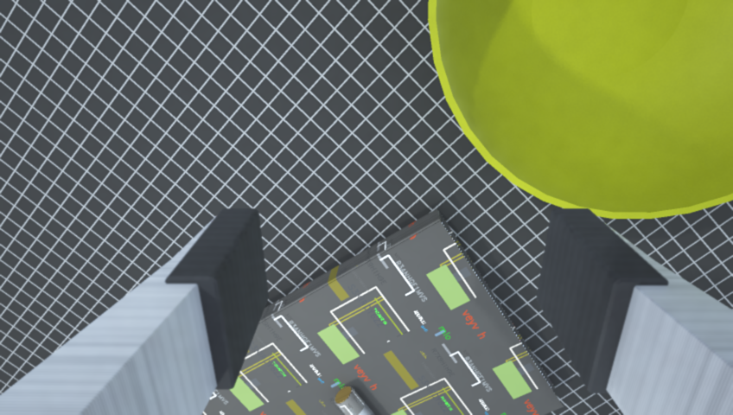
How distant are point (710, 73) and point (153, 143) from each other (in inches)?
11.75

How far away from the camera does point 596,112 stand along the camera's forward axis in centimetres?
22.9

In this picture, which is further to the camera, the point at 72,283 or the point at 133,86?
the point at 72,283

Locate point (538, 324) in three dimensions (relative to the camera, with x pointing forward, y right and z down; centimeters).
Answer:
(28.8, 11.3, 7.6)

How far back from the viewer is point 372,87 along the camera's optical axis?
241 mm

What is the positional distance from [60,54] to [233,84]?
9.9 centimetres

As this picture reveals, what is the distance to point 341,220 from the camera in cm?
27.1

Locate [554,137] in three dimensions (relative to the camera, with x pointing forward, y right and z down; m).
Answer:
(0.223, 0.095, -0.035)

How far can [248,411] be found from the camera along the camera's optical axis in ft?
1.018

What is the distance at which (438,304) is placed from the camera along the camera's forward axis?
268mm

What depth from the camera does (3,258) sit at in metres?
0.299

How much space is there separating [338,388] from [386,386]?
33 mm

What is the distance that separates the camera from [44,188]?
27.7 centimetres

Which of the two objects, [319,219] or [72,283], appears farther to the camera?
[72,283]

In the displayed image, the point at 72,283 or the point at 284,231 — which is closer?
the point at 284,231

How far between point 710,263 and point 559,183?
0.137 meters

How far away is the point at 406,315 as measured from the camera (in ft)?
0.893
